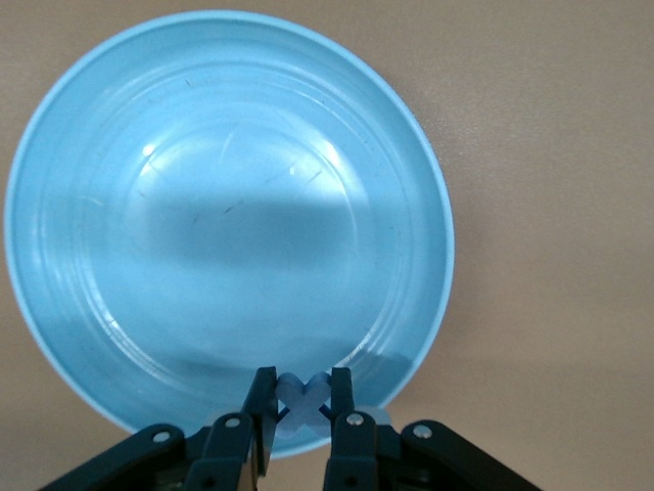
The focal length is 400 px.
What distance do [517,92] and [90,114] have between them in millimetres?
191

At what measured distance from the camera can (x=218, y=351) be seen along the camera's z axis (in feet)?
0.648

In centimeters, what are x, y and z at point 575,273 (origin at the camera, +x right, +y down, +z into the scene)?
(11.7, 1.3, 18.6)

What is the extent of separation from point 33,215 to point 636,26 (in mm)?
278

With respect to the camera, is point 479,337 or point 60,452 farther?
point 60,452

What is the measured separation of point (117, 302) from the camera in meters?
0.196

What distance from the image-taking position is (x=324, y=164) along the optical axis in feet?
0.595

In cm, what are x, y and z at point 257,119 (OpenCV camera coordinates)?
(-3.3, -5.8, 18.0)

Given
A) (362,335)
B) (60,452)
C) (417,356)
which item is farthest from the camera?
(60,452)

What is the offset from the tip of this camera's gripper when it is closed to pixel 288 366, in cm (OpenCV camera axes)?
(-0.9, -0.1, 3.1)

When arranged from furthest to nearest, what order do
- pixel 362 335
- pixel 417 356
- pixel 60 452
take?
1. pixel 60 452
2. pixel 362 335
3. pixel 417 356

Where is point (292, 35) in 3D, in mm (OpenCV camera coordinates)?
(-15, -84, 156)

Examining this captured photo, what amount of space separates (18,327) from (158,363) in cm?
8.1

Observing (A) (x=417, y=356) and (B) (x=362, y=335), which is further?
(B) (x=362, y=335)

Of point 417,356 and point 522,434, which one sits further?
point 522,434

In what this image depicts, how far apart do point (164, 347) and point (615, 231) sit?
224 millimetres

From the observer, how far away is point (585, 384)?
19.4 centimetres

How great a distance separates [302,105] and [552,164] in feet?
0.381

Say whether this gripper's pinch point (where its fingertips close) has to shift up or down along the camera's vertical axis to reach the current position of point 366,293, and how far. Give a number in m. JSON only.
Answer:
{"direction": "up", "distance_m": 0.038}

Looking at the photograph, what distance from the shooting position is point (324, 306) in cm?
19.2

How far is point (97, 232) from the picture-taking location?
191mm

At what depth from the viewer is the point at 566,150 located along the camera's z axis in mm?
178

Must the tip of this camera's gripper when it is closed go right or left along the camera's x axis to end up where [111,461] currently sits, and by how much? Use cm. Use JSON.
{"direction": "left", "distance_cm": 4.4}

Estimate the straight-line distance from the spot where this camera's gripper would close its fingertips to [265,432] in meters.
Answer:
0.036

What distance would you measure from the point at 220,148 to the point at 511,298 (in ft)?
0.509

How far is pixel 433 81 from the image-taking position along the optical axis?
177 mm

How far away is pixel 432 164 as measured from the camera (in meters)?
0.156
